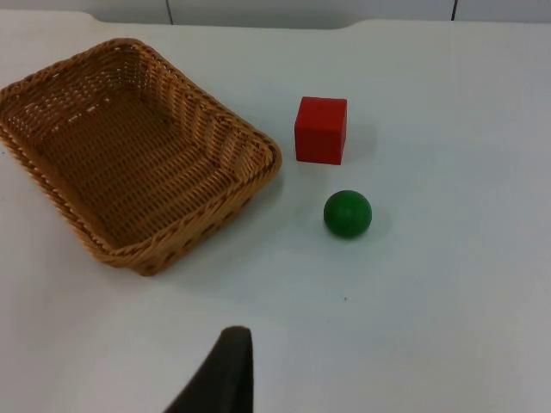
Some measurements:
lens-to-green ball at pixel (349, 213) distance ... 455 mm.
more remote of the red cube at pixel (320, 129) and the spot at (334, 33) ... The spot at (334, 33).
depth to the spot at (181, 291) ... 455 mm.
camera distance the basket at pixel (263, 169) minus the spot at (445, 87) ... -153 mm.
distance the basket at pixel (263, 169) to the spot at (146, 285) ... 145 mm.
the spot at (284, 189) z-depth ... 527 mm.
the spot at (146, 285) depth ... 462 mm.
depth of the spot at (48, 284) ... 470 mm.
